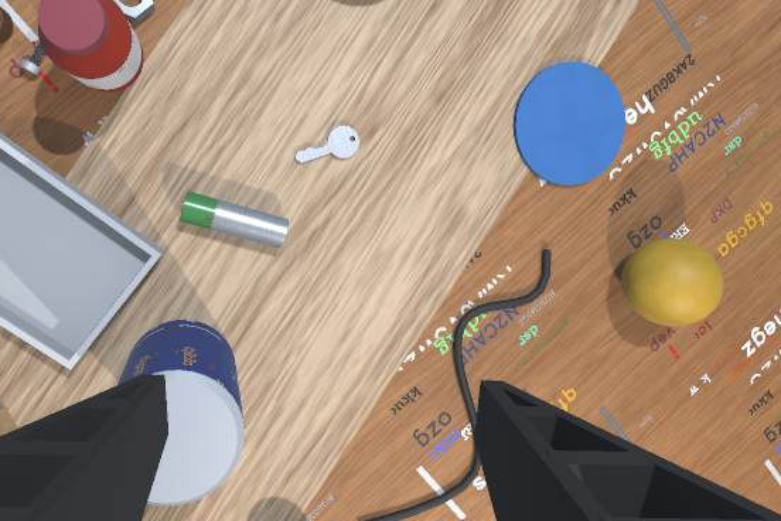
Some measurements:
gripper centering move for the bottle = left by 115mm, then up by 65mm
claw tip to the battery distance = 292mm
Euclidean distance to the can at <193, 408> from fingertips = 222mm
